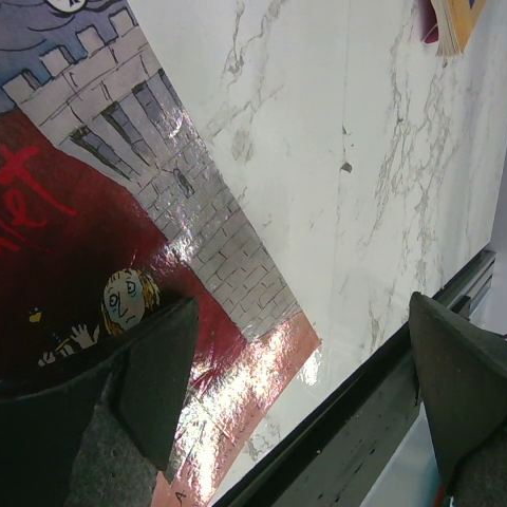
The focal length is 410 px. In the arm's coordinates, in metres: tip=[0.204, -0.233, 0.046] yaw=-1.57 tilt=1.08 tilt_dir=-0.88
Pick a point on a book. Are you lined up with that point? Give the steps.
Book: pixel (455, 18)
Where the gripper would land if it went straight down: (236, 289)
Offset right in the picture: about 0.191 m
Offset up in the picture: about 0.134 m
Picture right, in the arm's axes = (cos(yaw), sin(yaw)) = (cos(-1.57), sin(-1.57)) = (0.001, -1.000)
Picture up, in the arm's axes = (-sin(yaw), cos(yaw)) = (1.000, 0.001)
Move = offset right * picture right + offset up * picture up = 0.191 * (0.001, -1.000) + 0.134 * (1.000, 0.001) = (0.134, -0.191) m
New position = tip + move = (0.204, -0.233) + (0.134, -0.191) = (0.338, -0.424) m
Length of the move = sqrt(0.134^2 + (-0.191)^2) = 0.233 m
Lined up (within 0.02 m)? 0.233 >= 0.02, so no
